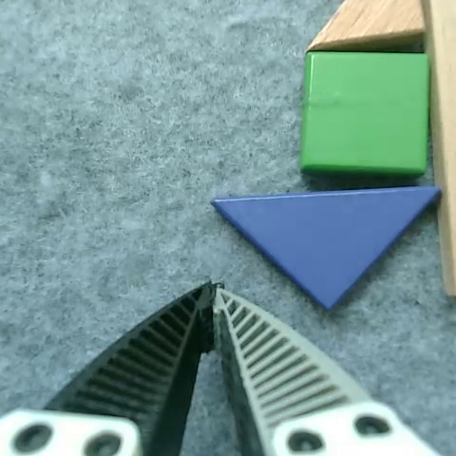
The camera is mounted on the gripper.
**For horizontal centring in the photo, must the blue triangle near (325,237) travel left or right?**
left

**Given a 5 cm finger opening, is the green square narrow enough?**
yes

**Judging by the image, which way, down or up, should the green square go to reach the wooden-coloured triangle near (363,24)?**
up

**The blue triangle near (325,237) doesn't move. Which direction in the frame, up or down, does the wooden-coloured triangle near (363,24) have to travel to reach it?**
down

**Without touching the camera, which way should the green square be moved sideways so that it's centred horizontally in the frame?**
left

